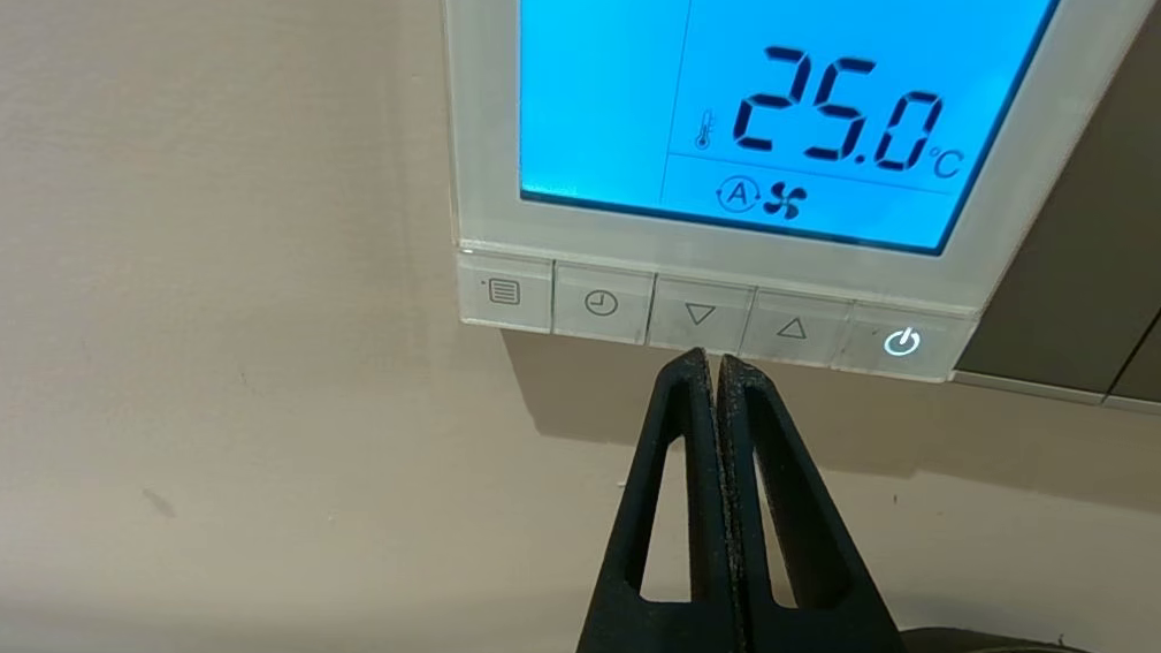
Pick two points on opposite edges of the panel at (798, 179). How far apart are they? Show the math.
True size ≈ 8.5 cm
Opposite edges: (455, 179), (1055, 179)
Size in the image = 1055 - 455 = 600 px
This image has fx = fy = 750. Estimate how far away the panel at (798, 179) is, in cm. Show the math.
Depth = focal length · true size / size in the image = 750 · 8.5 / 600 = 10.6 cm
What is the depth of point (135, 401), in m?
0.169
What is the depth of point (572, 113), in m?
0.100
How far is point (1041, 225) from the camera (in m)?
0.112
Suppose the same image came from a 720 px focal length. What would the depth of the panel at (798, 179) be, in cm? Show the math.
Depth = focal length · true size / size in the image = 720 · 8.5 / 600 = 10.2 cm
